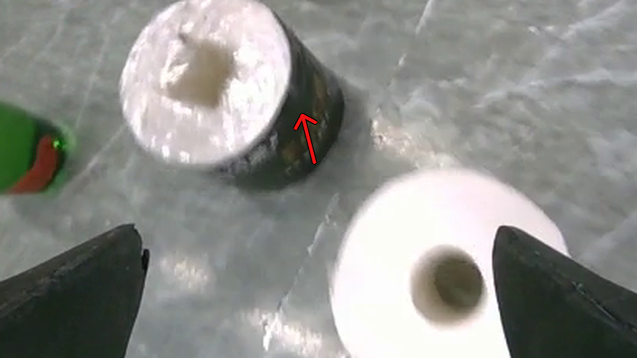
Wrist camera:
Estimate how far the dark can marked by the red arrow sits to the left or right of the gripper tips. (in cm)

Probably 1.5 cm left.

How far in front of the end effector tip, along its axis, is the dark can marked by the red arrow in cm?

16.1 cm in the pointing direction.

